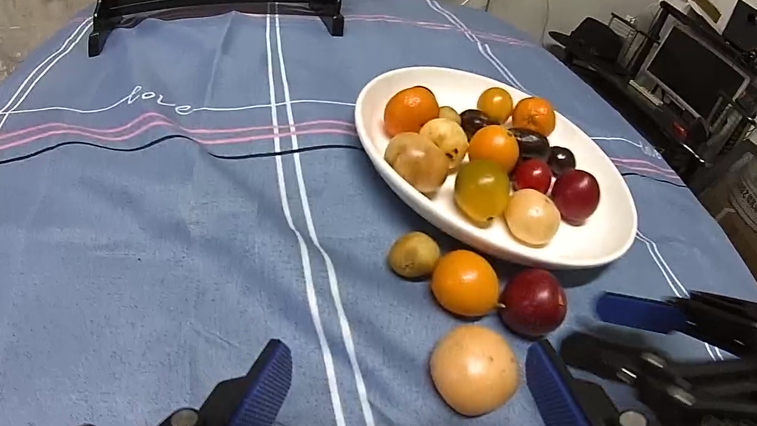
**Question:** Find the true width of the small yellowish fruit at pixel (414,255).
A) 0.027 m B) 0.048 m C) 0.156 m D) 0.087 m
**Answer:** A

**Question:** Would you say the tan round fruit at pixel (474,369) or the small yellowish fruit at pixel (414,255) is farther from the camera?
A) the tan round fruit B) the small yellowish fruit
**Answer:** B

